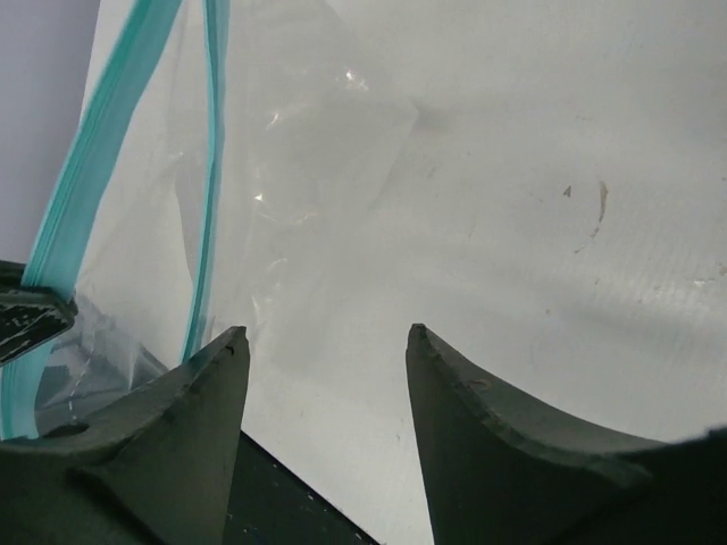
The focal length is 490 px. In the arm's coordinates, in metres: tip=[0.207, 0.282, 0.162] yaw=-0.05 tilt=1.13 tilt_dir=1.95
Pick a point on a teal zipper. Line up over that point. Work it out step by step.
Teal zipper: at (51, 271)
Where the gripper would land: (510, 327)
Gap right in the image ≈ -0.039 m
Gap up in the image ≈ 0.018 m
Image right, in the arm's axes = (cos(yaw), sin(yaw)) = (cos(-0.05), sin(-0.05)) = (0.999, -0.050)
Image up, in the arm's axes = (-sin(yaw), cos(yaw)) = (0.050, 0.999)
Move = gap right × image right + gap up × image up = -0.039 × (0.999, -0.050) + 0.018 × (0.050, 0.999) = (-0.038, 0.020) m
New position = tip + move = (0.207, 0.282) + (-0.038, 0.020) = (0.169, 0.302) m
Distance to move = √((-0.038)² + 0.020²) = 0.043 m
Lined up before moving (within 0.02 m)? 0.043 ≥ 0.02, so no
